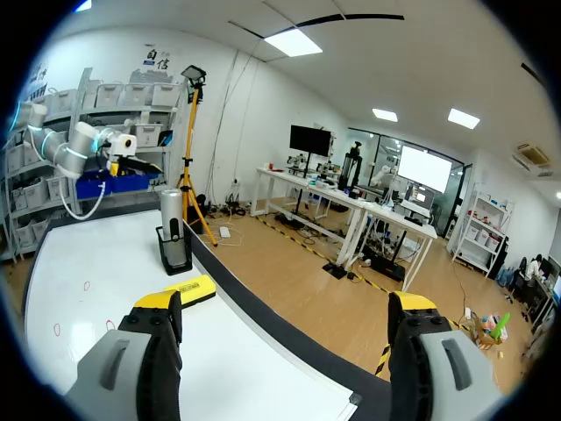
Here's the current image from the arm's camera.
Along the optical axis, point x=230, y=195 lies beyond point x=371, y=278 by 1.20 metres.
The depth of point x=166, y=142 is 1.56 metres.
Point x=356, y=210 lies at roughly 1.72 metres from the camera.
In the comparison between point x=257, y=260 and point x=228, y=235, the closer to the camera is point x=257, y=260.
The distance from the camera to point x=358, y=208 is 1.69 metres.
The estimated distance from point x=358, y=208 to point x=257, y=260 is 1.11 metres.
